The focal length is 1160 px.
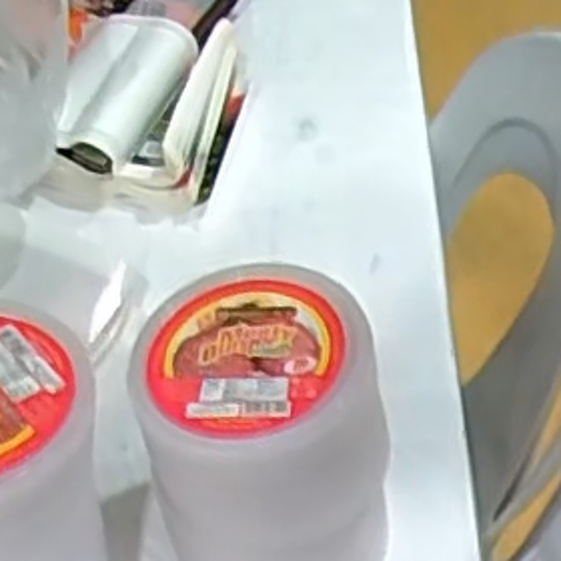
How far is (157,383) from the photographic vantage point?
577 mm

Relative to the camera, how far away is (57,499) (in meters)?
0.524

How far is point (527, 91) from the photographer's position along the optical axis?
2.885 feet

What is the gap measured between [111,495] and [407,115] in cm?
38.9

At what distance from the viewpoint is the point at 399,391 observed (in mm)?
741

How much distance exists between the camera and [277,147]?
0.920 m

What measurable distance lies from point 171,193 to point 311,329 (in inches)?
11.88

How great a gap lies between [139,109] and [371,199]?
19.0 centimetres

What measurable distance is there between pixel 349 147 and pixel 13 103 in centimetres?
25.9

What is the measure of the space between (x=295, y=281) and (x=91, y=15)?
1.508ft

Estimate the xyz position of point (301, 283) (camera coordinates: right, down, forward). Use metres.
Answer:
(0.011, 0.001, 0.609)

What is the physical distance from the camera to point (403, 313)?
78.1 centimetres

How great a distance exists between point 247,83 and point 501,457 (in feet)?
1.257

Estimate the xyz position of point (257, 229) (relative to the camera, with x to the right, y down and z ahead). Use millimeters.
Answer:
(-17, -39, 875)

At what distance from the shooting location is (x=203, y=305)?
608mm

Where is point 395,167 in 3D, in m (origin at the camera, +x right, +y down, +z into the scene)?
(0.090, -0.088, 0.896)

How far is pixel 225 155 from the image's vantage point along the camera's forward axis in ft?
2.975

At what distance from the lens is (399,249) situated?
83.0 cm
